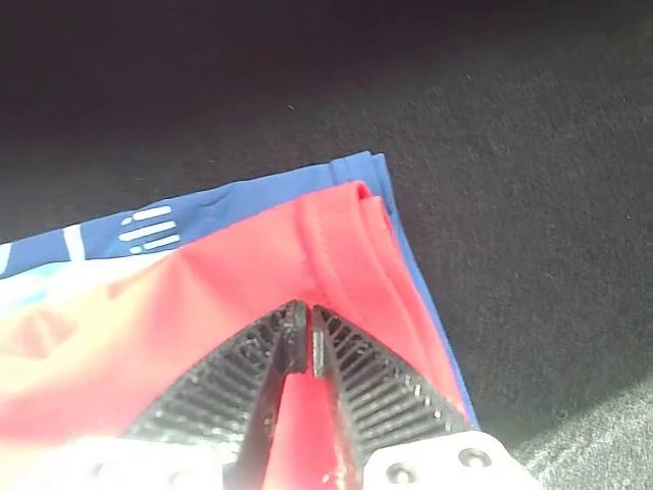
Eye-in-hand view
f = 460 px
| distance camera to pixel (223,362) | 0.105 m. |
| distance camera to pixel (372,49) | 0.237 m. |
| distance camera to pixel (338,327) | 0.126 m. |
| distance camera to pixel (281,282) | 0.157 m. |
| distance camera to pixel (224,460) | 0.078 m. |
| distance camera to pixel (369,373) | 0.103 m. |
